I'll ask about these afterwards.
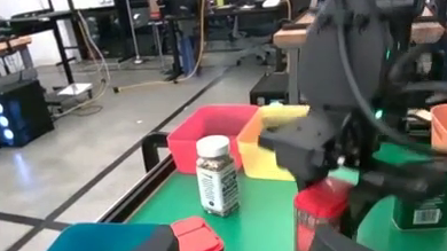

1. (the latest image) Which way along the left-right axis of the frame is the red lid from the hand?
Right
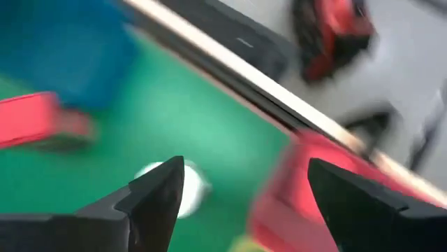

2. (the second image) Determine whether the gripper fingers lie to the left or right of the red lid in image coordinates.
Right
